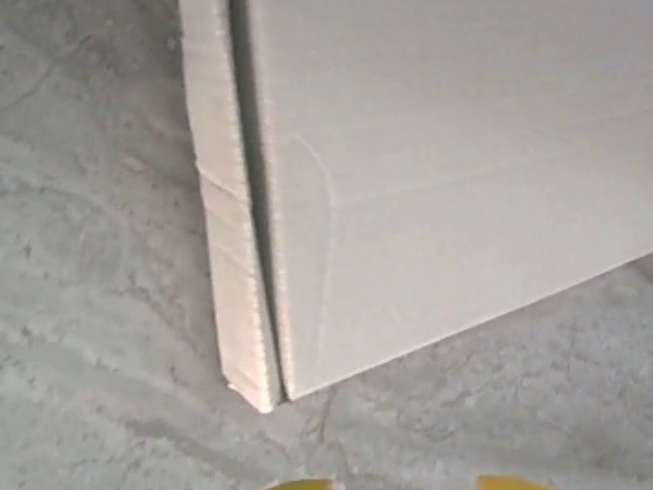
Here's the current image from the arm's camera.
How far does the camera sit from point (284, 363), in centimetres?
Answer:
That's 16.7 cm.
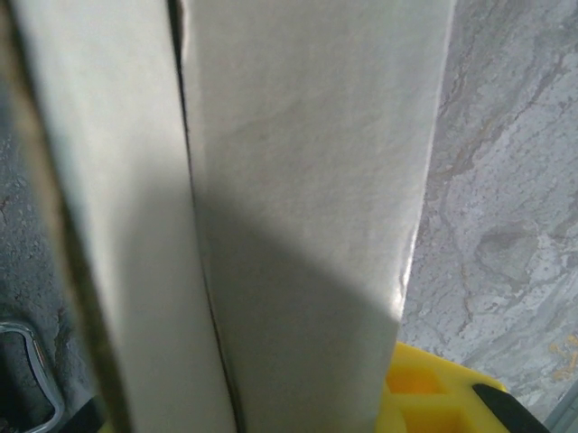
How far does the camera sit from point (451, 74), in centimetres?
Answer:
That's 15.1 cm.
